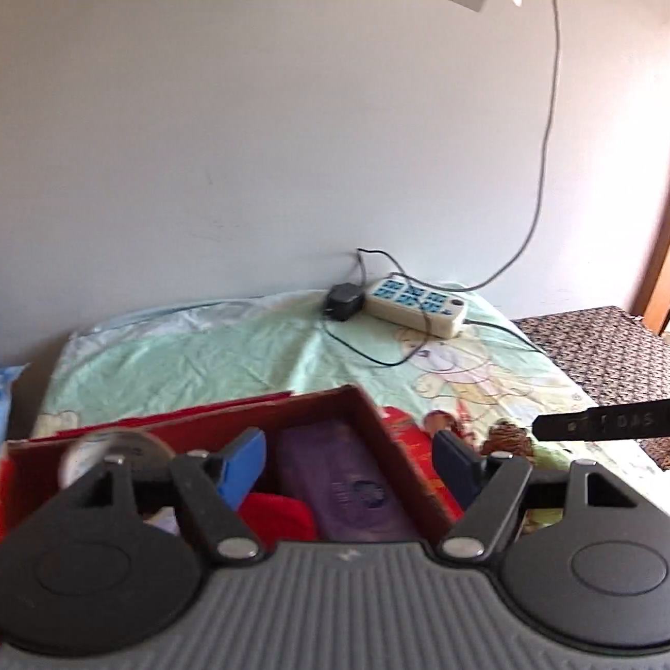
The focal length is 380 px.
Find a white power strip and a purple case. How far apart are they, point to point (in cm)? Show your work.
White power strip: at (393, 301), depth ~ 61.9 cm
Purple case: at (328, 468), depth ~ 25.7 cm
Offset across the image ~ 17.5 cm
Depth offset = 61.9 - 25.7 = 36.2 cm
Straight-line distance = sqrt(offset across the image**2 + depth offset**2) = sqrt(17.5**2 + 36.2**2) = 40.2 cm
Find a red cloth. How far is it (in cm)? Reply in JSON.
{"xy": [276, 517], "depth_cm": 20.8}
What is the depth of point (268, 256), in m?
0.609
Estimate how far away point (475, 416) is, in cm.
45.5
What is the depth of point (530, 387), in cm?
50.7
